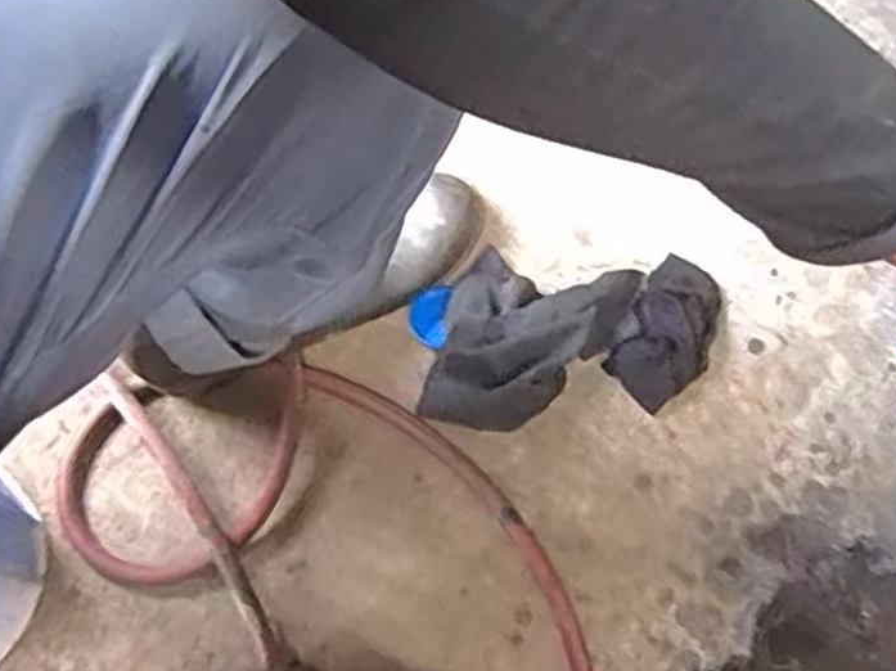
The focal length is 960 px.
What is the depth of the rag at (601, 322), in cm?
70.7
